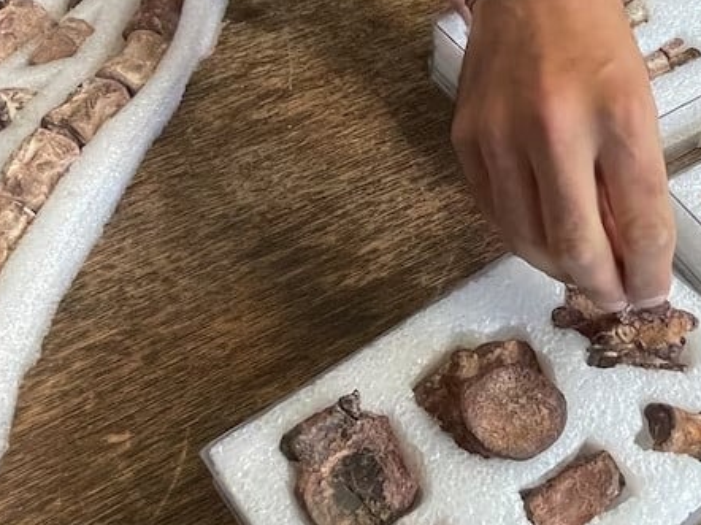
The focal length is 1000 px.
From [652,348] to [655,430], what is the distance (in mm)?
62

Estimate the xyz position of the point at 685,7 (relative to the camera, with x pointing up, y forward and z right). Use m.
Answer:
(0.25, 0.99, 0.32)

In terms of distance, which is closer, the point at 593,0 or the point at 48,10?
the point at 593,0

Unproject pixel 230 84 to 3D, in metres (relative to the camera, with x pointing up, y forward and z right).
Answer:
(0.17, 0.96, -0.11)

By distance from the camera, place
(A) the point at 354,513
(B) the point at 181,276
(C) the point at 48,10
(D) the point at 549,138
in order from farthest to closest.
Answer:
(C) the point at 48,10, (B) the point at 181,276, (A) the point at 354,513, (D) the point at 549,138

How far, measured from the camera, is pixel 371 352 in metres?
0.74

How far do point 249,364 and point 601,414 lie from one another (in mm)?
269

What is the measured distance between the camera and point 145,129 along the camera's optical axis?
2.94 feet

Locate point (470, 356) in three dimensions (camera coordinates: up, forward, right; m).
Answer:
(-0.07, 0.73, 0.09)

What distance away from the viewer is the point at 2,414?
75cm

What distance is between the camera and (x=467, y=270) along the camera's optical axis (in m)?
0.85

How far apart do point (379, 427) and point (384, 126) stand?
34cm

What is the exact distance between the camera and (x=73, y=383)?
78 centimetres

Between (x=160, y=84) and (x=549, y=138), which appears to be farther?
(x=160, y=84)

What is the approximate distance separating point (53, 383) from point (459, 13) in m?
0.48

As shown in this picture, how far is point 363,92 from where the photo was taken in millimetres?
966

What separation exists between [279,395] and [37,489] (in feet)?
0.63

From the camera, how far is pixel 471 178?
624 millimetres

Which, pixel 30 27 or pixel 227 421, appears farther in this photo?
pixel 30 27

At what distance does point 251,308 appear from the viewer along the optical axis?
818mm

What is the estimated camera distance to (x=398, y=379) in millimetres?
733

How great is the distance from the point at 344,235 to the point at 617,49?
35 centimetres

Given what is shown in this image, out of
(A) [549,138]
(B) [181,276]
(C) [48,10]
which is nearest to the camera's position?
(A) [549,138]
